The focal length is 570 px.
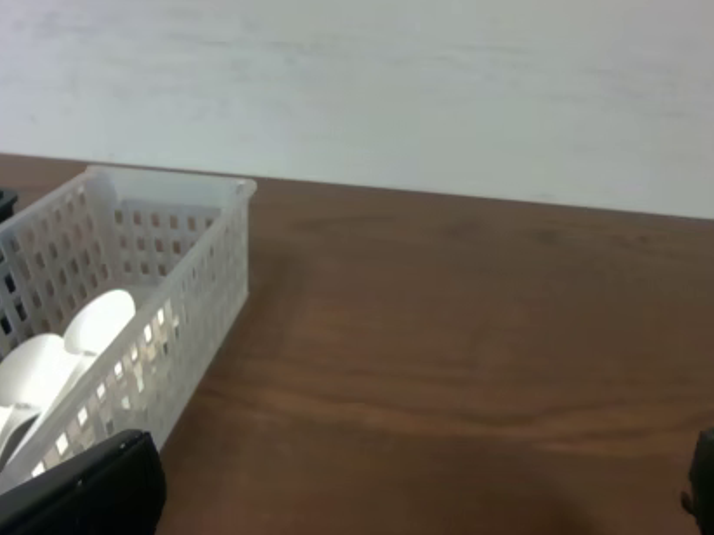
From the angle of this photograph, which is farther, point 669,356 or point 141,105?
point 141,105

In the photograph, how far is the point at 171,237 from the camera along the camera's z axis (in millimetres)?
419

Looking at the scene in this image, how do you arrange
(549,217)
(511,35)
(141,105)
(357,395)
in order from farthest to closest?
1. (141,105)
2. (549,217)
3. (511,35)
4. (357,395)

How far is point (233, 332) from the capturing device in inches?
15.72

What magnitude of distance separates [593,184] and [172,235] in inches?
16.61

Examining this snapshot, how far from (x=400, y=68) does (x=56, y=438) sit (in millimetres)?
453

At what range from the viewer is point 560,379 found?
0.357 meters

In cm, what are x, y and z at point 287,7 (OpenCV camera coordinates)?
(-6.4, -24.7, 54.4)

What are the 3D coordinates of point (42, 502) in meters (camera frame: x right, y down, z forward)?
(-0.038, 0.029, 0.072)

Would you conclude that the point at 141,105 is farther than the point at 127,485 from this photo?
Yes

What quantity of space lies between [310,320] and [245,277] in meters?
0.057

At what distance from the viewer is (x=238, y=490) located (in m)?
0.289

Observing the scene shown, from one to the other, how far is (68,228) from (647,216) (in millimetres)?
535

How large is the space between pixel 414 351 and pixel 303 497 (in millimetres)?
131

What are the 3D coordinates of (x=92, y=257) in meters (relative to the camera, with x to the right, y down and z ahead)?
(-0.185, -0.007, 0.418)

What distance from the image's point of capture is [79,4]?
0.576 m

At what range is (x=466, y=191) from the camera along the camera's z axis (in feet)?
2.000

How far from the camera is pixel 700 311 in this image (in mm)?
427

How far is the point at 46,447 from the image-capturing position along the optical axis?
21.0 centimetres

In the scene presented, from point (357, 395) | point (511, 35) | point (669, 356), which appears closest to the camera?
point (357, 395)

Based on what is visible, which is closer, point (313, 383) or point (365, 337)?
point (313, 383)

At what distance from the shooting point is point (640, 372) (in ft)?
1.195

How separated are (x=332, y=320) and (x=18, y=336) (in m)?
0.193
